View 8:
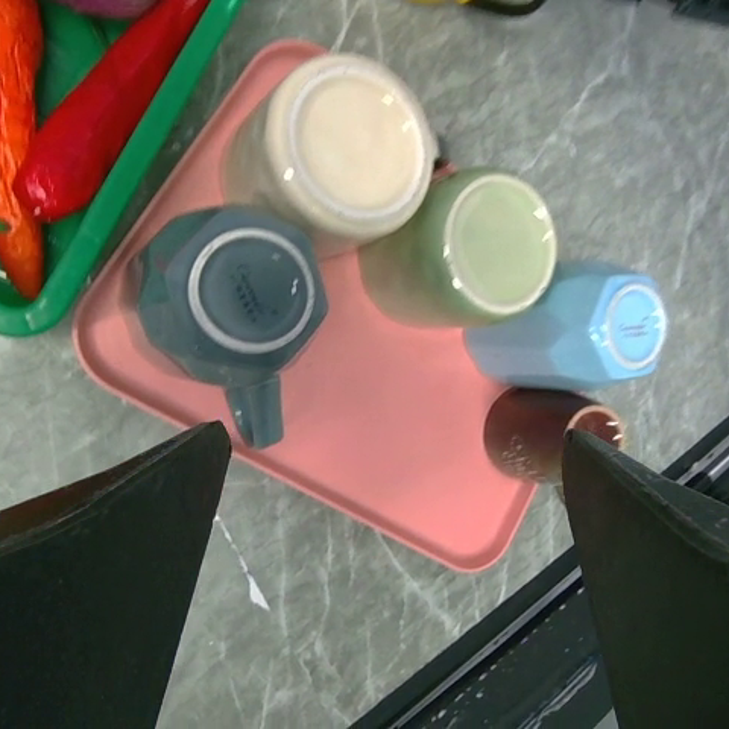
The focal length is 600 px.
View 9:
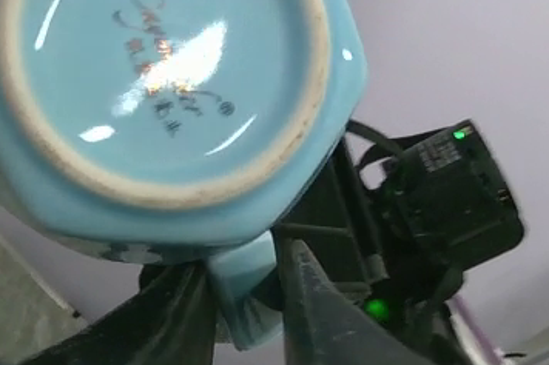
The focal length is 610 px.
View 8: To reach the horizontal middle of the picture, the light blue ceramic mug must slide left.
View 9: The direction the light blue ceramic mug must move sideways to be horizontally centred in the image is right.
